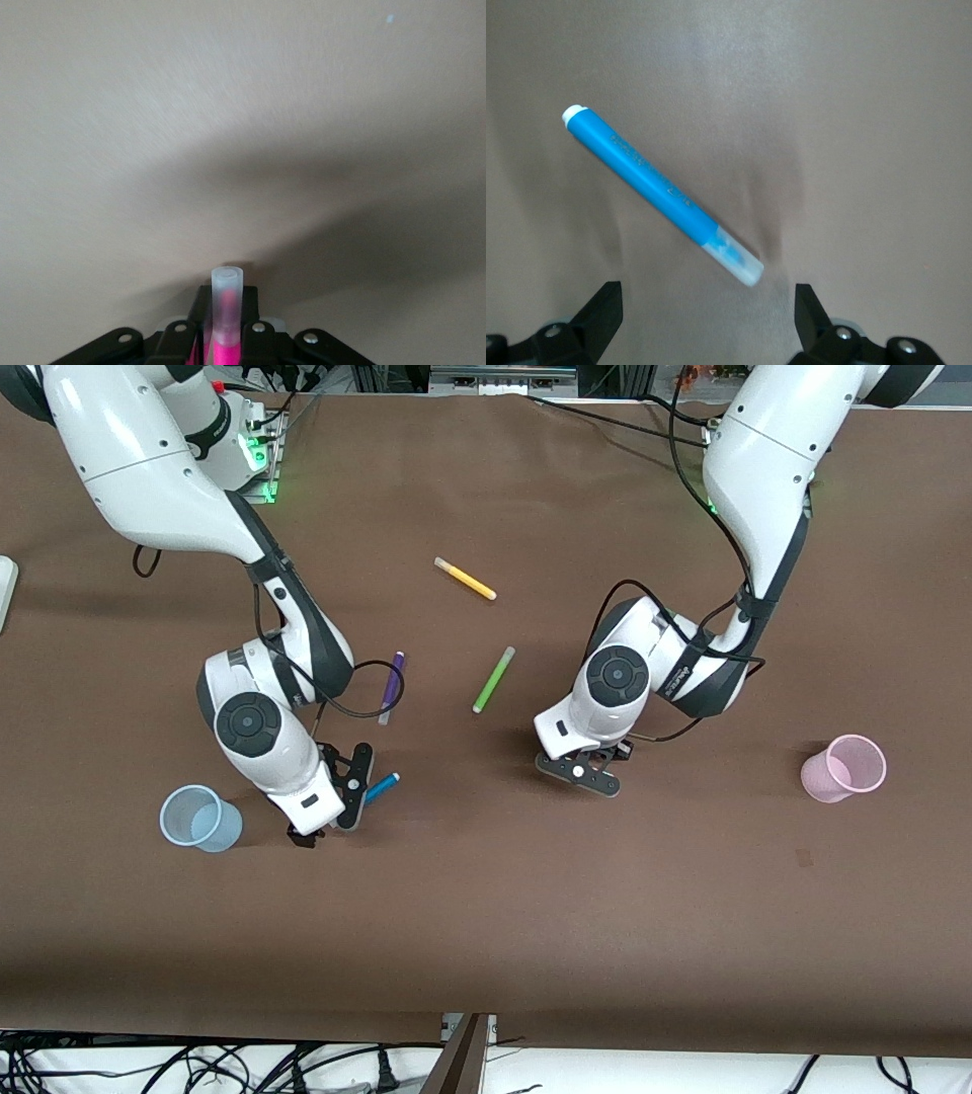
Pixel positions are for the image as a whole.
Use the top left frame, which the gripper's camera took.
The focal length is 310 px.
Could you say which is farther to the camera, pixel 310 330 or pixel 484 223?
pixel 484 223

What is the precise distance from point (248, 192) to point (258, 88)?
0.163 ft

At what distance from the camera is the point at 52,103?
14.6 cm

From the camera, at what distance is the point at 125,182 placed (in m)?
0.15

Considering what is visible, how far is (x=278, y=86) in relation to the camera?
0.470 feet

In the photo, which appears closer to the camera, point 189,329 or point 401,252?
point 189,329

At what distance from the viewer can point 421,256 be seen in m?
0.16

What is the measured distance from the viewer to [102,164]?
151 mm

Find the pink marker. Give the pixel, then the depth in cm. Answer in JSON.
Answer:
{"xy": [224, 328], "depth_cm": 14.8}

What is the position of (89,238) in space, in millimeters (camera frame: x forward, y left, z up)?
(158, 79, -29)

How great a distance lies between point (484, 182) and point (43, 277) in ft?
0.76

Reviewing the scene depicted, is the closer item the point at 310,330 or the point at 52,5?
the point at 310,330

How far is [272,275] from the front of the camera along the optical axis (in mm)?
161

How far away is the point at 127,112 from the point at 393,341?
0.18 m

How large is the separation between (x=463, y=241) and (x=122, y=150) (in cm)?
17.8

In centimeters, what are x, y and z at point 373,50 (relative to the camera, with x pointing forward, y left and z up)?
(14.0, -5.9, 6.0)

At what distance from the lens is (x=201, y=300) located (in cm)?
14.3

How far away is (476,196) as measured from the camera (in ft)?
0.50
